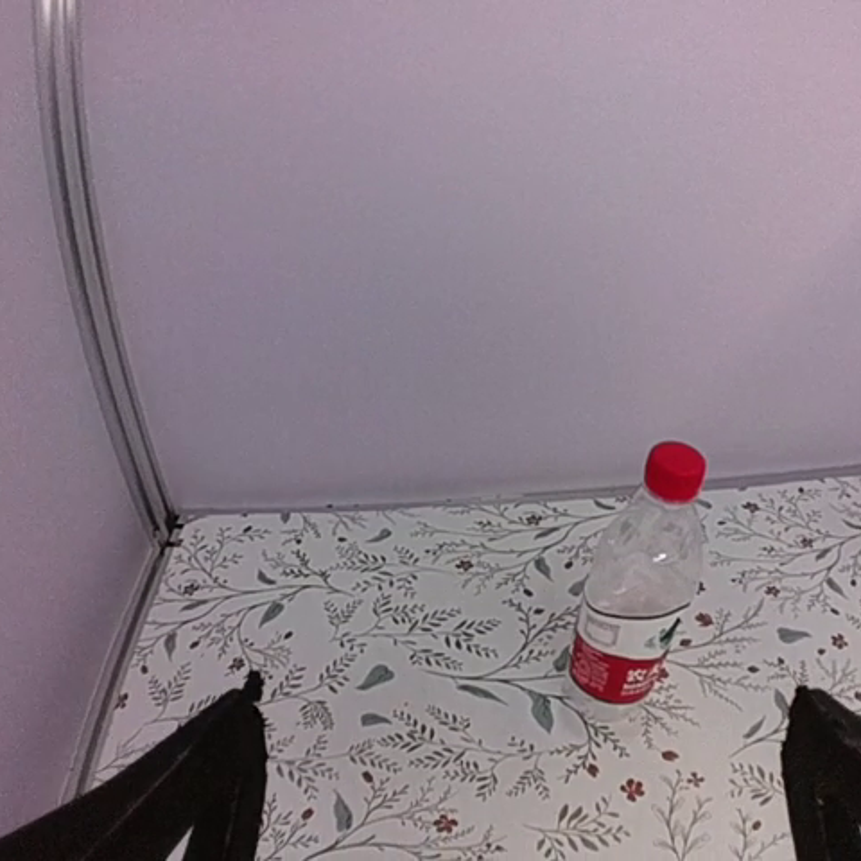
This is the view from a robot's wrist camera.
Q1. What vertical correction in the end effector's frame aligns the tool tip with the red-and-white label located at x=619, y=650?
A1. down 19.3 centimeters

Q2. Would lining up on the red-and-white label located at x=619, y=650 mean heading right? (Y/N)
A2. Y

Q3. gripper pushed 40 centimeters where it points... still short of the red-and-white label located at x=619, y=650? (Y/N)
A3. N

